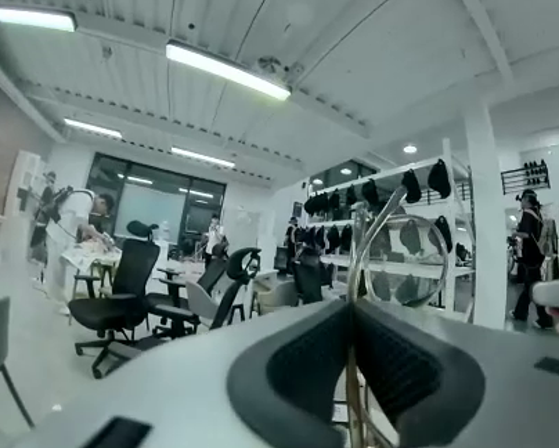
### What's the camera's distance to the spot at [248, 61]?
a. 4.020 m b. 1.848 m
b. 1.848 m

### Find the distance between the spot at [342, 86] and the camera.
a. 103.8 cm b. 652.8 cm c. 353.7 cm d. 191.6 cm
d. 191.6 cm

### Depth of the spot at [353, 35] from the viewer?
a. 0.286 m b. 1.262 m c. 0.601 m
b. 1.262 m

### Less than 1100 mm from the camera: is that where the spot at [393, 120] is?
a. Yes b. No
b. No

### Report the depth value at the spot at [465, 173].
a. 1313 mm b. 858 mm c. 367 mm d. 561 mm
a. 1313 mm

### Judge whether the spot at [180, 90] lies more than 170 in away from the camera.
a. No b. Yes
a. No

